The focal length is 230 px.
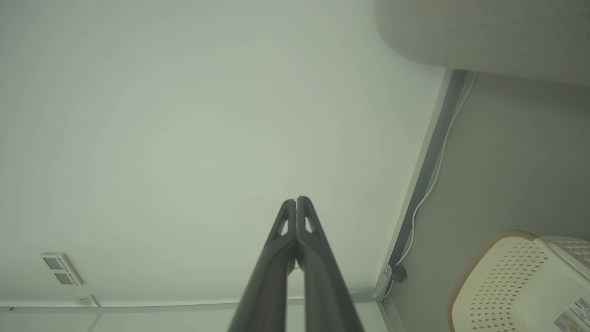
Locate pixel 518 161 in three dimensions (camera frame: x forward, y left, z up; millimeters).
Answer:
(473, -488, 48)

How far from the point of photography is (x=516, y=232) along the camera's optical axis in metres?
0.342

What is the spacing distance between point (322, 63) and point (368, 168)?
13.76 inches

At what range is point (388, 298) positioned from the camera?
105.1 cm

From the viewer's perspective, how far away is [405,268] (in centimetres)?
92.9

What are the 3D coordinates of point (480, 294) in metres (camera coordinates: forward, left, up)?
(0.448, -0.383, -0.228)

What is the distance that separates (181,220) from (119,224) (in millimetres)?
205

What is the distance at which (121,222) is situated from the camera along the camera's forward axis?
0.747 meters

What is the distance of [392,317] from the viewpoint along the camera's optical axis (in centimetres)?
97.4

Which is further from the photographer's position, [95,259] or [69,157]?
[95,259]

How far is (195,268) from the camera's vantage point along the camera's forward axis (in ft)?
2.910

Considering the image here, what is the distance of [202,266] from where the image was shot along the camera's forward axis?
887mm

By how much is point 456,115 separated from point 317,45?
1.464ft

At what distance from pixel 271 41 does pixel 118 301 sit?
3.810ft

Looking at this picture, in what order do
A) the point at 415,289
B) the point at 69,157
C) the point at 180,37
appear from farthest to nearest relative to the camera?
the point at 415,289
the point at 69,157
the point at 180,37

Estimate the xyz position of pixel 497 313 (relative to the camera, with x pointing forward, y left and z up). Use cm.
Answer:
(46.0, -43.5, -27.8)

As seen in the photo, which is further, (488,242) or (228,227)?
(228,227)

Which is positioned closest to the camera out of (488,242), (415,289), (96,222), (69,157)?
(488,242)

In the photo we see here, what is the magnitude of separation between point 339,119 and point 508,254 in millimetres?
479

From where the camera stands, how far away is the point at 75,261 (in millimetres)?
810

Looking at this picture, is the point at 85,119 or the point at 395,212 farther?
the point at 395,212

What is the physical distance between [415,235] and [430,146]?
34.5cm

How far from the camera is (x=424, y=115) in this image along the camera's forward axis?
2.193ft
